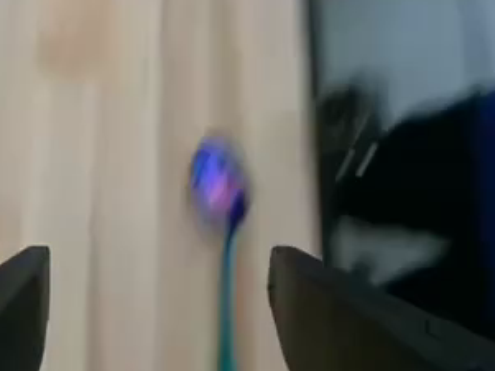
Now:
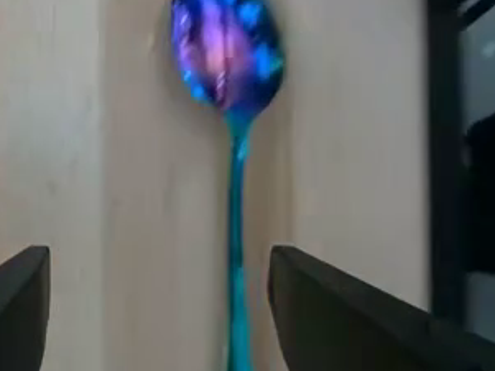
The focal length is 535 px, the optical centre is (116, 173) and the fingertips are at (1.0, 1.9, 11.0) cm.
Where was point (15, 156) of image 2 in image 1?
[113, 251]
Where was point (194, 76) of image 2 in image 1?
[201, 207]
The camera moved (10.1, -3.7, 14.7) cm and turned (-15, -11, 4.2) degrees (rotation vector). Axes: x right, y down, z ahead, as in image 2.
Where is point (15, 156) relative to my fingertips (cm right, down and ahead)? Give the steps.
Same point in image 1: (113, 251)
Lens distortion: small
Corrected for the turn = (113, 251) rotated by (15, 11, -4.2) degrees = (218, 106)
Parallax in x = 218 - 15 = 203 px
Pixels from centre = 218 - 116 = 102 px
Depth = (focal length × move right - pixels from centre × move ahead) / parallax = (535 × 10.1 - 102 × 14.7) / 203 = (5403.5 - 1499.4) / 203 = 3904.1 / 203 = 19.2 cm
Right of the camera = (x - centre x) × depth / focal length = (15 - 116) × 19.2 / 535 = -3.6 cm
Down from the camera = (y - centre y) × depth / focal length = (156 - 173) × 19.2 / 535 = -0.6 cm
From the fingertips = (right, down, depth) - fingertips = (-3.6, -0.6, 19.2) - (1.0, 1.9, 11.0) = (-4.6, -2.5, 8.2) cm
Between the fingers? no
